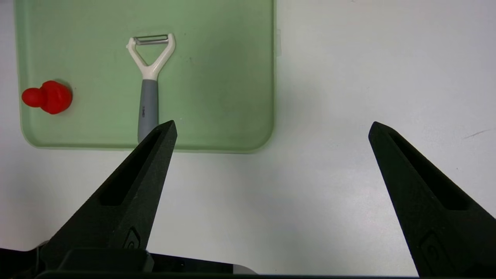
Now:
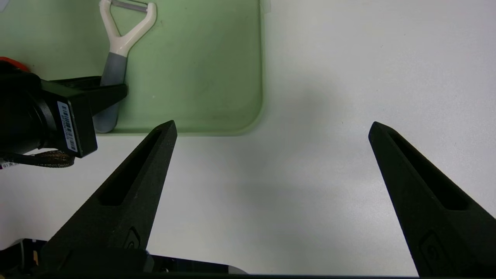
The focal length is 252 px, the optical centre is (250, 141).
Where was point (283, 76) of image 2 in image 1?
[291, 105]
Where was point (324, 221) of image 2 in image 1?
[322, 228]
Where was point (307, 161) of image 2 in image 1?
[309, 176]
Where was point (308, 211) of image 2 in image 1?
[309, 219]
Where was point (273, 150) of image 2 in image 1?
[281, 167]
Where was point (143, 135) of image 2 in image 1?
hidden
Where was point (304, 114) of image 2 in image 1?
[307, 137]
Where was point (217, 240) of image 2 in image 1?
[229, 243]
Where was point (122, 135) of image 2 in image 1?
hidden
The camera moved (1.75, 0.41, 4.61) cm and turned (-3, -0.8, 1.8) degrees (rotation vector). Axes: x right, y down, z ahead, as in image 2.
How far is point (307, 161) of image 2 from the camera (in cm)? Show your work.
Same point in image 1: (309, 176)
Lens distortion: small
Without the rotation = (309, 176) rotated by (3, 0.8, -1.8) degrees = (313, 161)
Parallax in x = 313 - 307 = 6 px, too small to triangulate
Depth by eye ~ 23.5 cm
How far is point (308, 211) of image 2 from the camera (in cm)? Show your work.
Same point in image 1: (309, 219)
Lens distortion: small
Without the rotation = (309, 219) rotated by (3, 0.8, -1.8) degrees = (314, 203)
Parallax in y = 203 - 211 = -8 px, too small to triangulate
Depth by eye ~ 24.0 cm
